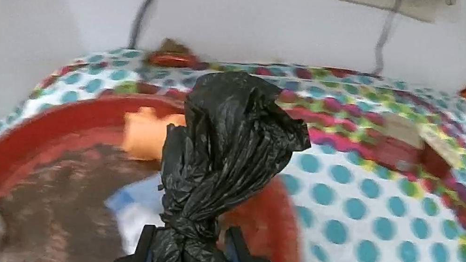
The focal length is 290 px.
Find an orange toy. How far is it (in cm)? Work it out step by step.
Location: (145, 132)
Opposite edges: (151, 159), (155, 114)
Span in pixels = √((155 − 151)² + (159 − 114)²) = 45 px
Physical span ≈ 4.2 cm
Distance from the camera = focal length × physical span / span in pixels = 290 × 4.2 / 45 = 27.1 cm
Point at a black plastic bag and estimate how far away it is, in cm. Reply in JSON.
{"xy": [236, 140], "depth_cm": 10.1}
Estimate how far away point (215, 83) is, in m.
0.116
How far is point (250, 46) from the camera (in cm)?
39.5
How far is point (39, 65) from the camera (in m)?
0.467
